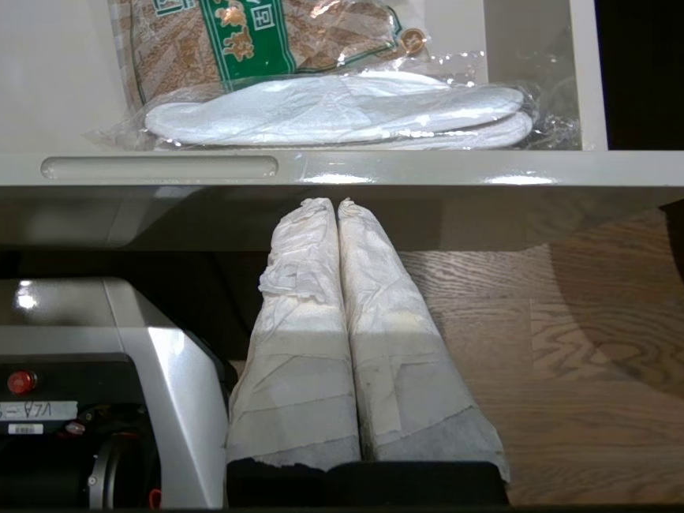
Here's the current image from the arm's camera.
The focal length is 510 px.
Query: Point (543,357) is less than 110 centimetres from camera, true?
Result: yes
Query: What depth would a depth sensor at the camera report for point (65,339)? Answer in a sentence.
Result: That's 57.1 centimetres.
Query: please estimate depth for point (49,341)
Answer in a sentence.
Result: I'd estimate 56.9 centimetres.
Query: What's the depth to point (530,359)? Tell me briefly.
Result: Approximately 84.7 centimetres.
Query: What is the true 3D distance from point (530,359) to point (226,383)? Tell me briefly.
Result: Somewhere around 50.0 centimetres.
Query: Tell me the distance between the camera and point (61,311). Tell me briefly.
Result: Somewhere near 57.6 centimetres.
